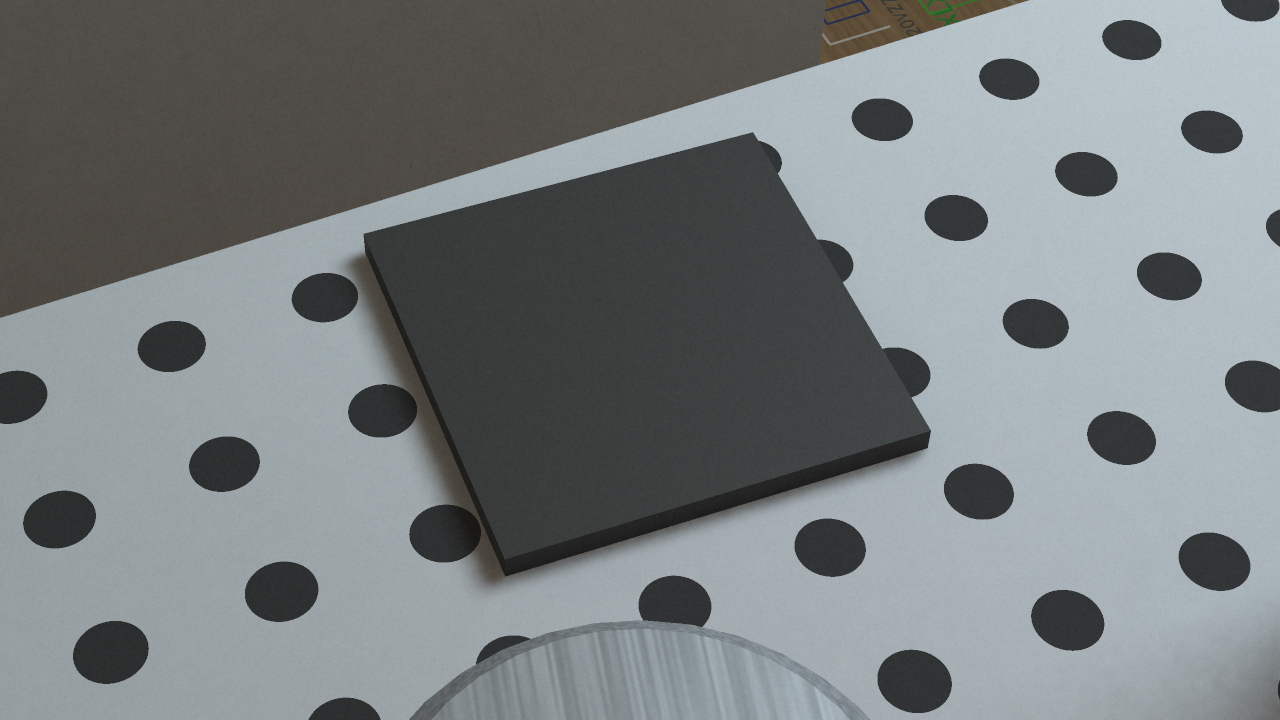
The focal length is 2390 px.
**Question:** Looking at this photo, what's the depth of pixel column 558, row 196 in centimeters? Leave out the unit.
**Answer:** 51.0

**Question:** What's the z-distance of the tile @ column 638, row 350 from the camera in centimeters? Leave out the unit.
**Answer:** 48.3

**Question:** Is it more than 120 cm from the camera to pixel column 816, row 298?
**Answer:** no

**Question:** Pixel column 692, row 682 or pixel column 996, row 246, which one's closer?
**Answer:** pixel column 692, row 682

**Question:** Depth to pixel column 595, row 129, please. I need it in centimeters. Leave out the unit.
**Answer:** 84.8

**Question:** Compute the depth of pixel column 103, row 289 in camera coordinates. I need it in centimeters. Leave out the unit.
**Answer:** 49.7

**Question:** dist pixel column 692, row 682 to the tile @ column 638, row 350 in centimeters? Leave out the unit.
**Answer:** 17.9

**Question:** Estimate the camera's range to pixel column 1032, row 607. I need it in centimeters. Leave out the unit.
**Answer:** 45.2

